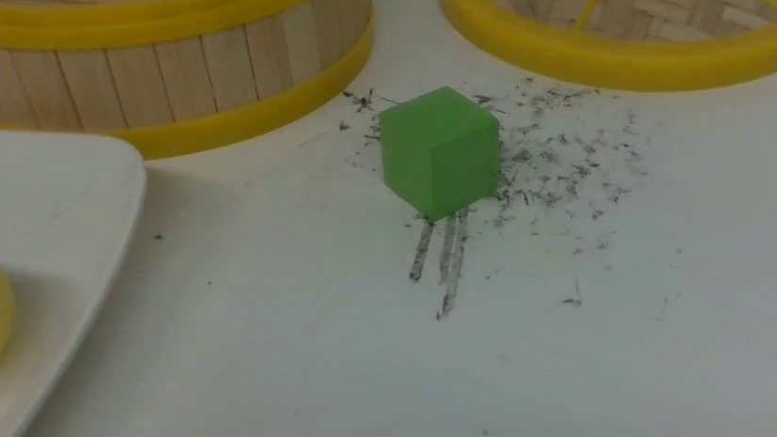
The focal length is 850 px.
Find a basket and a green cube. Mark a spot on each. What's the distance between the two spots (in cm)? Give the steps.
Basket: pixel (166, 48), depth: about 33.1 cm
Green cube: pixel (438, 128), depth: about 32.2 cm
Gap in the image plane: about 11.0 cm
Depth gap = 33.1 - 32.2 = 0.9 cm
Straight-line distance = sqrt(gap in the image plane^2 + depth gap^2) = sqrt(11.0^2 + 0.9^2) = 11.0 cm
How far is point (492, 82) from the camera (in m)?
0.42
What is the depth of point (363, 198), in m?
0.35
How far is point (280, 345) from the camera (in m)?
0.28
